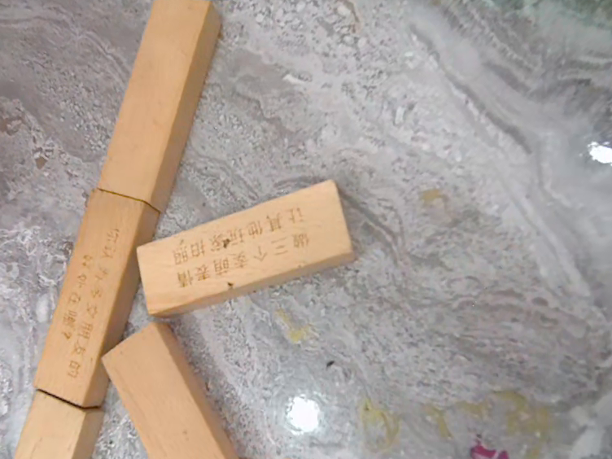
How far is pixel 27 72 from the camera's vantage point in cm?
24.1

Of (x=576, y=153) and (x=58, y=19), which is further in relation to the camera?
(x=58, y=19)

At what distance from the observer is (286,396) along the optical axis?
0.190 meters

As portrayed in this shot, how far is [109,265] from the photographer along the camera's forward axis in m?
0.197

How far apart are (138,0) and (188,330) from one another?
13.3cm

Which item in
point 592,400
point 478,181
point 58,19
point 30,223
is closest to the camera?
point 592,400

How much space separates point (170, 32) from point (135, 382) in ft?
0.406

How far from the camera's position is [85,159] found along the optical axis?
0.226 meters

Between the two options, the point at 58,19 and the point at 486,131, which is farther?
the point at 58,19

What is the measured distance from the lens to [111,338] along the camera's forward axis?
194 mm

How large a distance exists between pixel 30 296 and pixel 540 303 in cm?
19.1

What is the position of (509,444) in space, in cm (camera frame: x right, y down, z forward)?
(6.2, 6.4, 17.6)

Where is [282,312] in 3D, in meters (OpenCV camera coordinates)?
(-0.010, 0.029, 0.198)

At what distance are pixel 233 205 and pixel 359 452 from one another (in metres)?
0.095

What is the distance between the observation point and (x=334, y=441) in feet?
0.603

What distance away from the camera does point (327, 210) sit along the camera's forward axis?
18.9 centimetres

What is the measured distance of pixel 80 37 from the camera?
240mm

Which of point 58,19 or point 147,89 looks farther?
point 58,19

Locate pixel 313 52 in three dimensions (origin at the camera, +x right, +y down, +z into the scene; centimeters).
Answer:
(0.0, -6.0, 22.0)

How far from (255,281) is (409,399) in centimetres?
6.3

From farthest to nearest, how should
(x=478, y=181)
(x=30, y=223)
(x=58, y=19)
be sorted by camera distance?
(x=58, y=19), (x=30, y=223), (x=478, y=181)

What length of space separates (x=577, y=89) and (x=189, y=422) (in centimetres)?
16.2

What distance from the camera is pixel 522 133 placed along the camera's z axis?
200 millimetres
